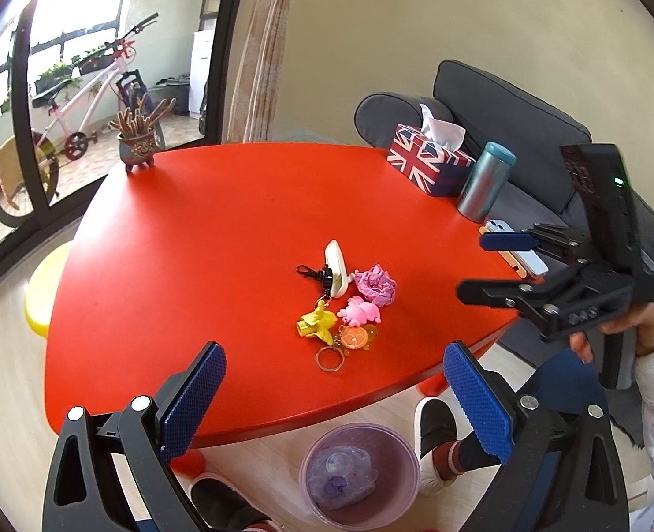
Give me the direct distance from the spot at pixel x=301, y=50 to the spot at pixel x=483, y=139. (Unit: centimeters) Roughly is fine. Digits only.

126

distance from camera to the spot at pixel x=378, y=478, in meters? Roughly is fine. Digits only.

0.46

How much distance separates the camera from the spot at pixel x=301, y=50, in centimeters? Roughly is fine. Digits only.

135

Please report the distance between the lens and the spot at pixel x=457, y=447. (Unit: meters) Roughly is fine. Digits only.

0.44

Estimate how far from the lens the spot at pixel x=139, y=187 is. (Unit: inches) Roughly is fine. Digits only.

14

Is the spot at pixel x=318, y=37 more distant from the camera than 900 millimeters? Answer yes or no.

Yes.

